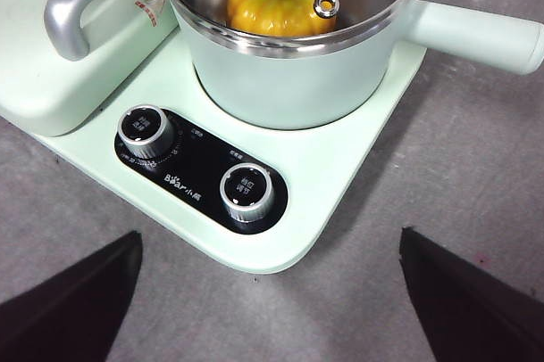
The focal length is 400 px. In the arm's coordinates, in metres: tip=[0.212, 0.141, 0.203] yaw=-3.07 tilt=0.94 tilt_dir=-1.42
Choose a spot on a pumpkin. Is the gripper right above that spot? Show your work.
Pumpkin: at (277, 1)
Where the gripper would land: (298, 332)
Offset right in the picture ≈ -0.003 m
Offset up in the picture ≈ 0.189 m
Picture right, in the arm's axes = (cos(yaw), sin(yaw)) = (cos(-3.07), sin(-3.07)) = (-0.997, -0.072)
Picture up, in the arm's axes = (-sin(yaw), cos(yaw)) = (0.072, -0.997)
Move = offset right × picture right + offset up × picture up = -0.003 × (-0.997, -0.072) + 0.189 × (0.072, -0.997) = (0.017, -0.188) m
Goal = tip + move = (0.212, 0.141) + (0.017, -0.188) = (0.229, -0.047) m
Distance to move = √(0.017² + (-0.188)²) = 0.189 m
Lined up (within 0.02 m)? 0.189 ≥ 0.02, so no
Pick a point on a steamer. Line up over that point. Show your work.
Steamer: at (289, 67)
Where the gripper would land: (298, 332)
Offset right in the picture ≈ 0.005 m (measured parallel to the ground, though from here the point appears left of the landing spot)
Offset up in the picture ≈ 0.119 m
Picture right, in the arm's axes = (cos(yaw), sin(yaw)) = (cos(-3.07), sin(-3.07)) = (-0.997, -0.072)
Picture up, in the arm's axes = (-sin(yaw), cos(yaw)) = (0.072, -0.997)
Move = offset right × picture right + offset up × picture up = 0.005 × (-0.997, -0.072) + 0.119 × (0.072, -0.997) = (0.004, -0.119) m
Goal = tip + move = (0.212, 0.141) + (0.004, -0.119) = (0.216, 0.022) m
Distance to move = √(0.004² + (-0.119)²) = 0.119 m
Lined up already (within 0.02 m)? 0.119 ≥ 0.02, so no
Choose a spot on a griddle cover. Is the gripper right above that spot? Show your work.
Griddle cover: at (22, 40)
Where the gripper would land: (298, 332)
Offset right in the picture ≈ -0.190 m
Offset up in the picture ≈ 0.183 m
Picture right, in the arm's axes = (cos(yaw), sin(yaw)) = (cos(-3.07), sin(-3.07)) = (-0.997, -0.072)
Picture up, in the arm's axes = (-sin(yaw), cos(yaw)) = (0.072, -0.997)
Move = offset right × picture right + offset up × picture up = -0.190 × (-0.997, -0.072) + 0.183 × (0.072, -0.997) = (0.203, -0.169) m
Goal = tip + move = (0.212, 0.141) + (0.203, -0.169) = (0.415, -0.028) m
Distance to move = √(0.203² + (-0.169)²) = 0.264 m
Lined up (within 0.02 m)? 0.264 ≥ 0.02, so no
